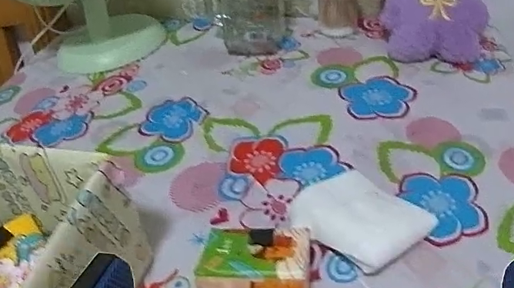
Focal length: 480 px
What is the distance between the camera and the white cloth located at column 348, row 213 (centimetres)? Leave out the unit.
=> 33.2
